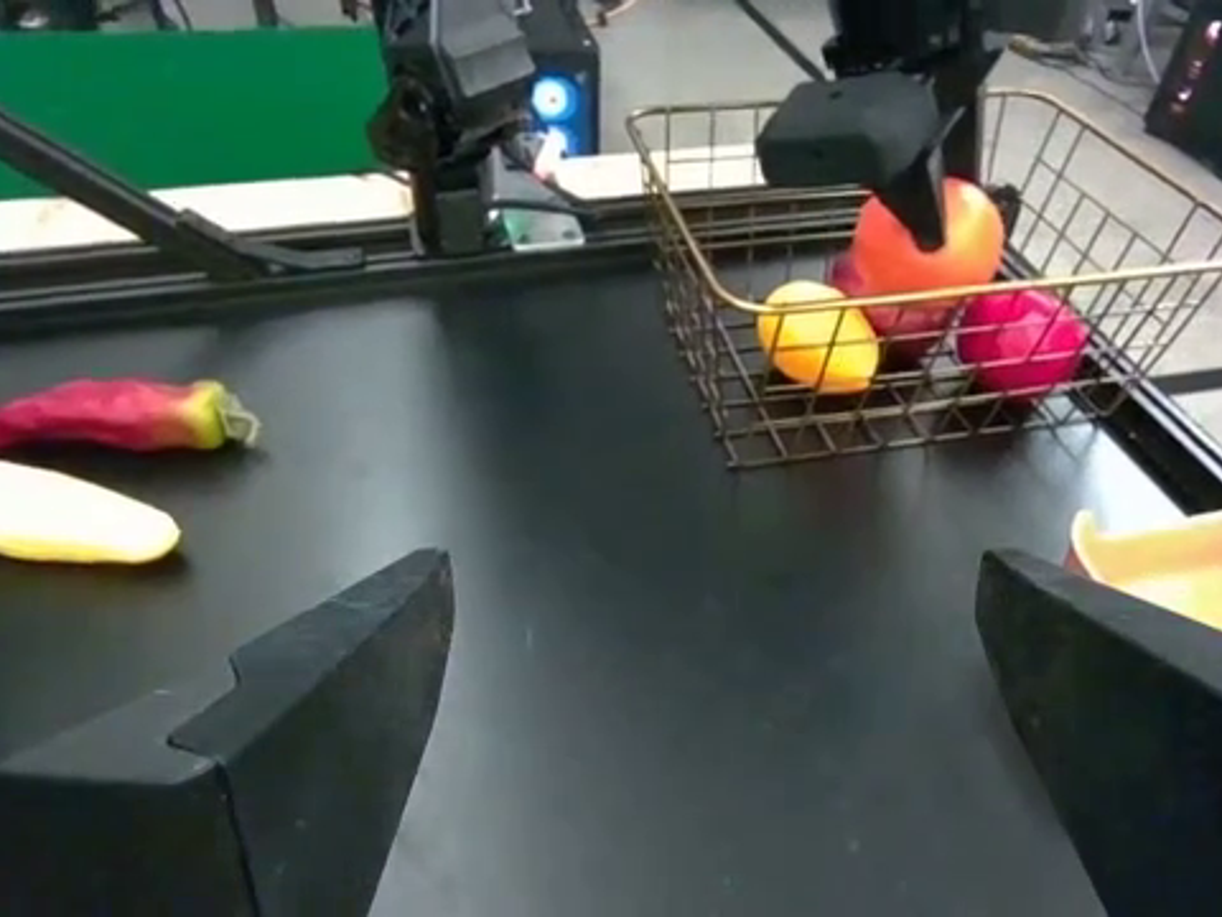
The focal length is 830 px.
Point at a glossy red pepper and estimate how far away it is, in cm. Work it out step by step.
Pixel: (138, 416)
Endpoints: (119, 380), (119, 447)
Span in pixels = 447 - 380 = 67 px
True span: about 3.4 cm
Depth = focal length * true span / span in pixels = 830 * 3.4 / 67 = 42.1 cm
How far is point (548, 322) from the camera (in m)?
0.54
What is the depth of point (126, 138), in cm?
130.0
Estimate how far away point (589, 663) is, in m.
0.35
